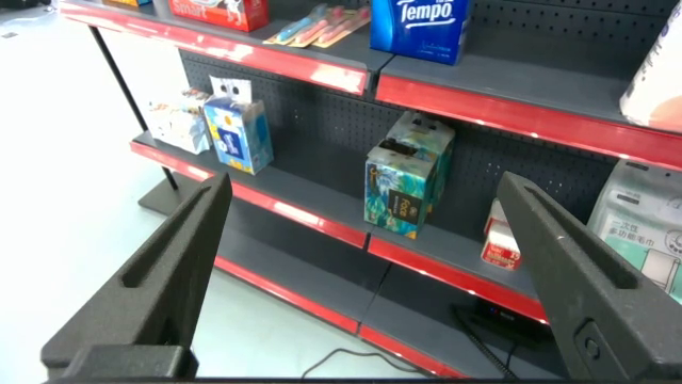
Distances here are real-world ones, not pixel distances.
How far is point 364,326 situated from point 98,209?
4.205ft

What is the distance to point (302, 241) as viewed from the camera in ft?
4.02

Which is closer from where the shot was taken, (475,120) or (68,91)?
(475,120)

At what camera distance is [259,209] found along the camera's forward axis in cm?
134.1

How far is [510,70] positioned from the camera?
0.55 m

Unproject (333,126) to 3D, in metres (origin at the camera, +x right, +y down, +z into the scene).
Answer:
(-0.022, -0.198, 1.004)

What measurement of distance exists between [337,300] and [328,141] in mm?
480

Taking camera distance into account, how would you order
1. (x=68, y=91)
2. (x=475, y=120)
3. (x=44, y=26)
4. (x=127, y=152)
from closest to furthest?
(x=475, y=120)
(x=127, y=152)
(x=68, y=91)
(x=44, y=26)

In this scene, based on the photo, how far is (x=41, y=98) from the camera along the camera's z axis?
2.27 metres

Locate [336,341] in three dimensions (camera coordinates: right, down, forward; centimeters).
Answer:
(-1.4, 45.2, 107.6)

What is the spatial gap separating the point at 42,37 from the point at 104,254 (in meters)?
2.79

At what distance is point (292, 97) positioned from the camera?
1011 millimetres

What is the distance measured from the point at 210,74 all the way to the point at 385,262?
2.714 ft

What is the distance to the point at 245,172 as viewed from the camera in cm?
95.8

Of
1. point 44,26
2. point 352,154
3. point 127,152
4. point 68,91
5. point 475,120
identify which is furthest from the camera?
point 44,26

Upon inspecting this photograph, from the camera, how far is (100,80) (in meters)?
2.44

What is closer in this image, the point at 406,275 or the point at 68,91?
the point at 406,275

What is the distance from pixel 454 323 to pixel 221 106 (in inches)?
34.32

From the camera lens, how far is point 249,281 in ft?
3.75

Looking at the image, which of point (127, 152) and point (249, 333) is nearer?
point (249, 333)

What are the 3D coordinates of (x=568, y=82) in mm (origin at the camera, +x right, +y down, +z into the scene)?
(340, -168, 520)

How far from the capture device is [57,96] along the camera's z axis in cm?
229.1

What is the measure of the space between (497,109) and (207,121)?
0.80 meters
